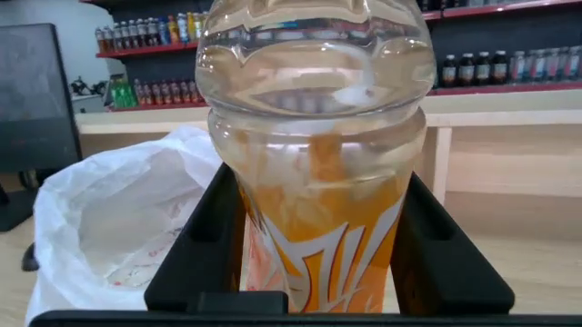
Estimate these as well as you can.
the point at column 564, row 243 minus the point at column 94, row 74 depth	-2.78 metres
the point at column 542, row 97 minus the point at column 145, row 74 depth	-1.60 metres
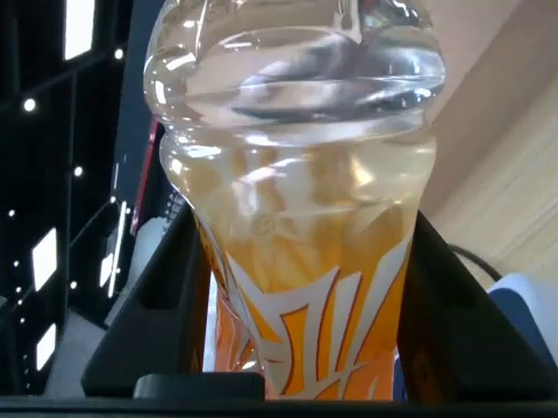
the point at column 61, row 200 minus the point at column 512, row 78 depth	3.00 metres
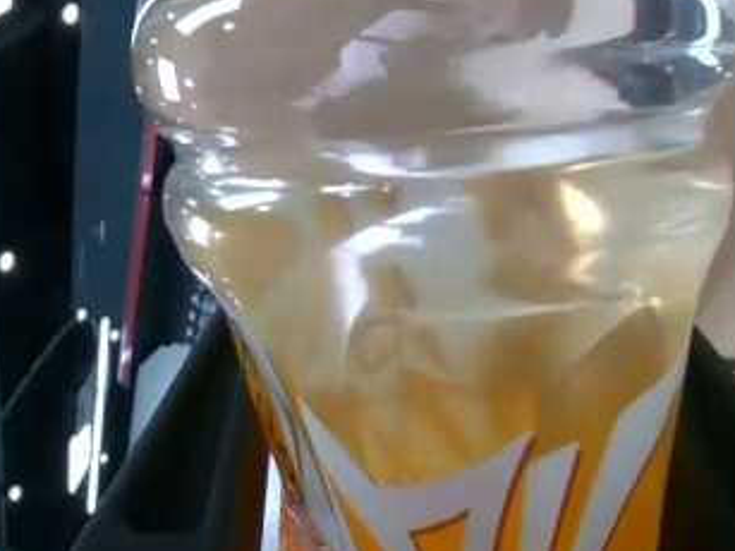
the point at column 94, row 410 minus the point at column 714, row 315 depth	3.99 metres
